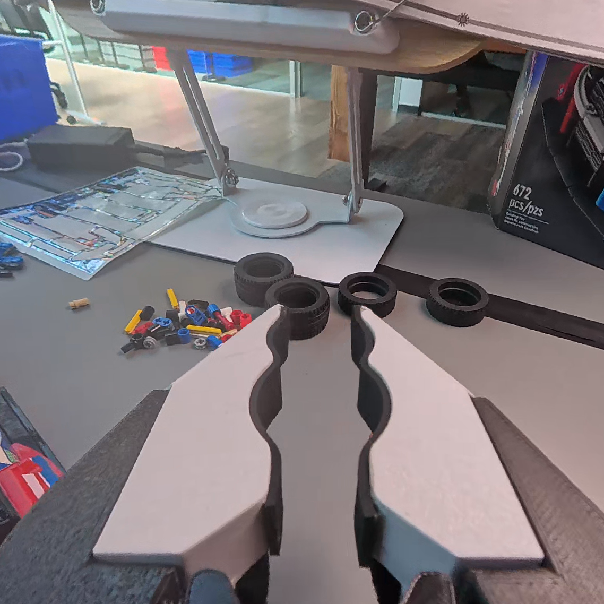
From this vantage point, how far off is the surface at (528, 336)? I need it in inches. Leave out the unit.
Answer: 11.3
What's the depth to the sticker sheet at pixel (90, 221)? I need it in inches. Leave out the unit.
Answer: 16.6
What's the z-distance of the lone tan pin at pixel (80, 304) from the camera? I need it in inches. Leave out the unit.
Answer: 12.5
